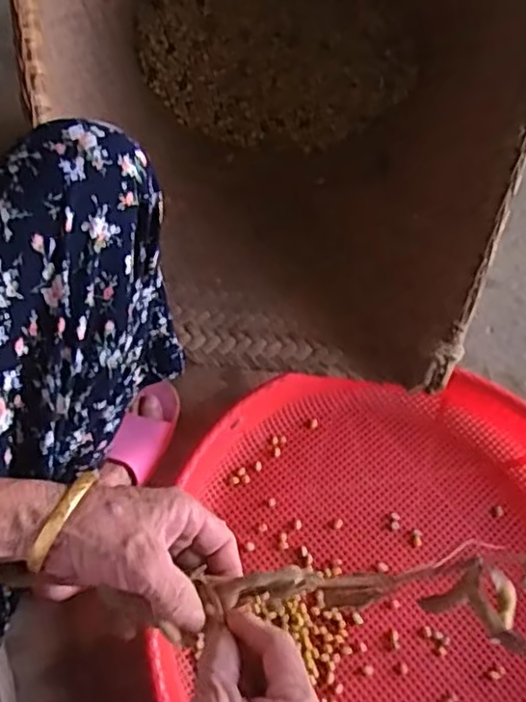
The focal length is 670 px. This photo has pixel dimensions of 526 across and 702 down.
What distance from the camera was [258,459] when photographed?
718 millimetres

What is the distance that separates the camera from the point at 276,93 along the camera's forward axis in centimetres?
68.9

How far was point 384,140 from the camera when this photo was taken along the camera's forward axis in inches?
27.28

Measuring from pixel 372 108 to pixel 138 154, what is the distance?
385 mm

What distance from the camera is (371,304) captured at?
613 millimetres

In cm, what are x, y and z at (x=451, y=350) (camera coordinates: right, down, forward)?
(15.3, -0.2, 54.9)

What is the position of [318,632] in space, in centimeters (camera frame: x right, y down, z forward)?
(5.1, 25.9, 65.2)

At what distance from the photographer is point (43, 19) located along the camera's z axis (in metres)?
0.53

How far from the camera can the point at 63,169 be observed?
0.37 meters

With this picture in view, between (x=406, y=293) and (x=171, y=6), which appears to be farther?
(x=171, y=6)

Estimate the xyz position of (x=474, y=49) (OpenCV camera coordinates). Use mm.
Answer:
(202, -289, 622)

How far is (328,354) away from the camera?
58.5 centimetres

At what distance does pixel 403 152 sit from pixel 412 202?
2.83 inches

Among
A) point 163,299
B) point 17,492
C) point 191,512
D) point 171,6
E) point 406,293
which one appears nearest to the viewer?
point 17,492

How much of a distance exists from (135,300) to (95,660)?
15.17 inches

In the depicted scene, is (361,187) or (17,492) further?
(361,187)

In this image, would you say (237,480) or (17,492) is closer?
(17,492)

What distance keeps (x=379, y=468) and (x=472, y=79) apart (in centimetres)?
40.1

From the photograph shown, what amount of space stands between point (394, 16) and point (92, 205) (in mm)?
469

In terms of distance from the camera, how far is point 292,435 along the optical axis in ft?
2.40

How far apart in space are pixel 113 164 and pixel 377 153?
15.02 inches

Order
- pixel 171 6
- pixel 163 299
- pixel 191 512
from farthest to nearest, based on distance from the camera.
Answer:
pixel 171 6 → pixel 163 299 → pixel 191 512

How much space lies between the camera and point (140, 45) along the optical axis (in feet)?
2.24
